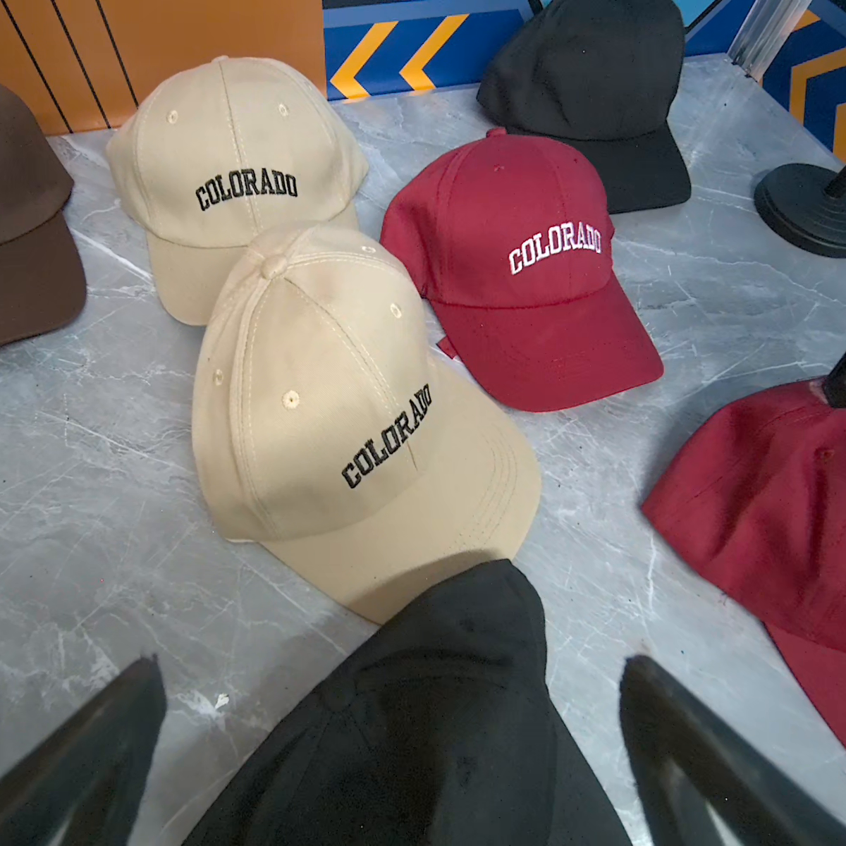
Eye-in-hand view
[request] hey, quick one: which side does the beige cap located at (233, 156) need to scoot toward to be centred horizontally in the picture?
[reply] right
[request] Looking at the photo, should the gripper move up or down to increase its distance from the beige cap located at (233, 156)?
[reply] down
